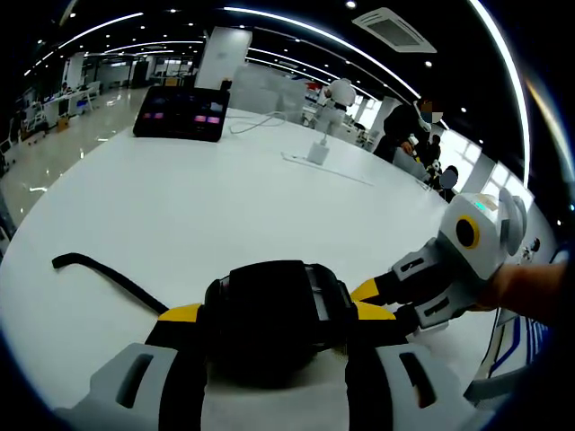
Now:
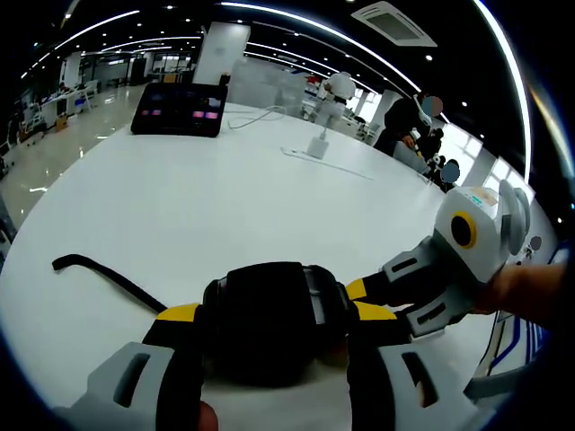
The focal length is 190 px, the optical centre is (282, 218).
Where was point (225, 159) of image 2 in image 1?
[226, 163]
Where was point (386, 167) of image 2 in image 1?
[386, 173]
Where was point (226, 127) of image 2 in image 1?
[228, 131]
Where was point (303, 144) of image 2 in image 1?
[303, 149]
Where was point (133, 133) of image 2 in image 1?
[135, 135]
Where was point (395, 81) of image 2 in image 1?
[395, 87]
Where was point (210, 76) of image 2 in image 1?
[212, 81]
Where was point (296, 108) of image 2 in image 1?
[297, 114]
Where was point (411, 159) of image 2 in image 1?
[410, 165]
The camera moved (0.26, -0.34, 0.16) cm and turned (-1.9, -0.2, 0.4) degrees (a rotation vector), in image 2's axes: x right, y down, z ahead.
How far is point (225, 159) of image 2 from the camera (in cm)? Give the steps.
Match in image 1: (226, 163)
Lens distortion: small
Corrected for the turn = (226, 163) rotated by (1.9, 0.2, -0.4) degrees = (226, 157)
Shift in y = 157 - 159 = -2 px, too small to triangulate
Depth ≈ 32.9 cm
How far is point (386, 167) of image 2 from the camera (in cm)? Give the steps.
Match in image 1: (386, 173)
Lens distortion: too large to triangulate
Depth ≈ 77.3 cm
